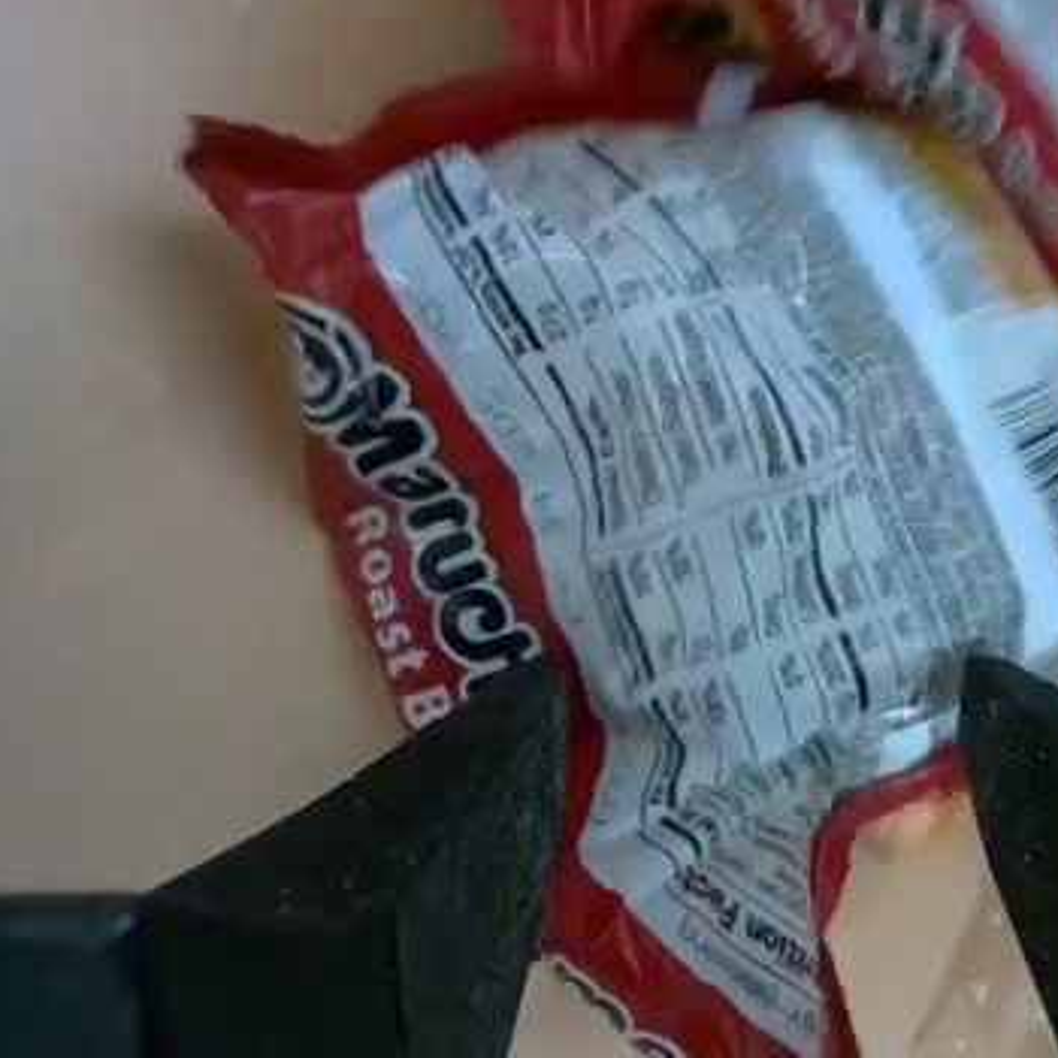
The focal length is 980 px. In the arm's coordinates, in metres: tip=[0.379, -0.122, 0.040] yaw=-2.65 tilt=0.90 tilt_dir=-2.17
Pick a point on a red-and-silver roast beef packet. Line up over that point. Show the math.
Red-and-silver roast beef packet: at (723, 485)
Where the gripper would land: (760, 694)
Error right in the image ≈ -0.013 m
Error up in the image ≈ 0.023 m
Image right, in the arm's axes = (cos(yaw), sin(yaw)) = (cos(-2.65), sin(-2.65)) = (-0.882, -0.472)
Image up, in the arm's axes = (-sin(yaw), cos(yaw)) = (0.472, -0.882)
Move = error right · image right + error up · image up = -0.013 · (-0.882, -0.472) + 0.023 · (0.472, -0.882) = (0.022, -0.014) m
Target = tip + move = (0.379, -0.122) + (0.022, -0.014) = (0.401, -0.136) m
Distance to move = √(0.022² + (-0.014)²) = 0.026 m
Lined up before the move (within 0.02 m)? 0.026 ≥ 0.02, so no
